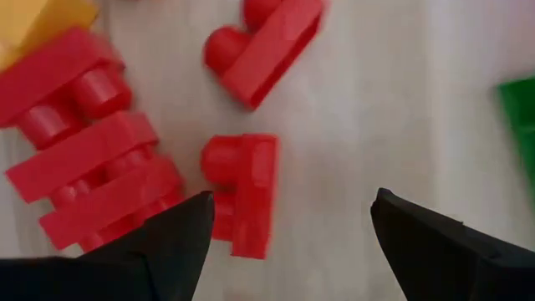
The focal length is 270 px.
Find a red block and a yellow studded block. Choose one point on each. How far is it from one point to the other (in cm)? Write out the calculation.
Red block: at (238, 161), depth ≈ 13.4 cm
Yellow studded block: at (34, 19), depth ≈ 12.5 cm
Difference in the image plane ≈ 11.5 cm
Depth difference = 13.4 - 12.5 = 0.9 cm
Total distance = √(difference in the image plane² + depth difference²) = √(11.5² + 0.9²) = 11.5 cm
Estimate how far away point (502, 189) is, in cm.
17.7
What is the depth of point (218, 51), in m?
0.136
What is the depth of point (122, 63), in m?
0.151
